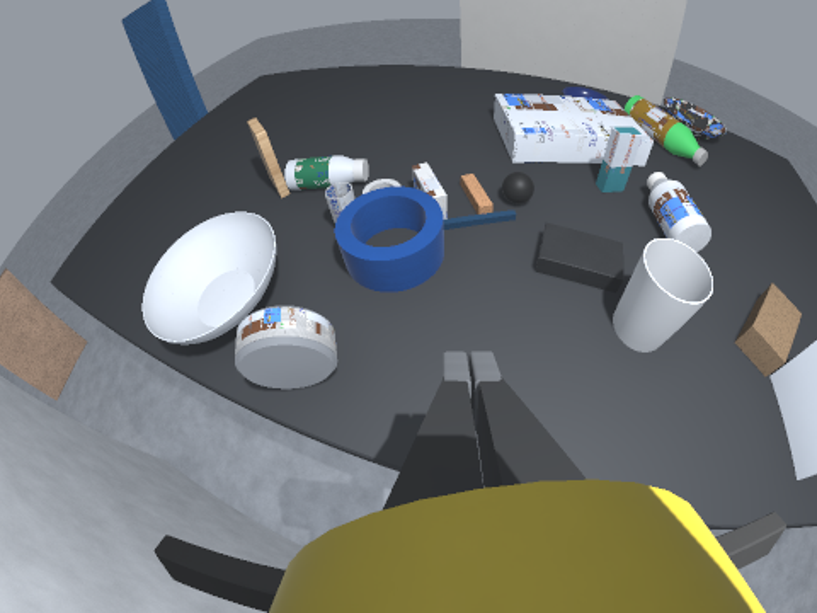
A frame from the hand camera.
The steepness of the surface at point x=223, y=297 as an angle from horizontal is 0°.
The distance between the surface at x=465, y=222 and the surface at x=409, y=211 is 6.5 cm.
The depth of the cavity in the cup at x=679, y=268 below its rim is 8.7 cm.
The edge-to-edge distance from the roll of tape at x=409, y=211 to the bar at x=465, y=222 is 0.6 cm.
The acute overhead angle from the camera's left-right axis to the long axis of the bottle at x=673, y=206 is 88°.
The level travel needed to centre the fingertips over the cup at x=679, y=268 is 21.2 cm.
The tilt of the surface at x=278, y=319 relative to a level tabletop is 15°.
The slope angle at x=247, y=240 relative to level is 44°.
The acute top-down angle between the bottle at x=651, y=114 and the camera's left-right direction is 69°.
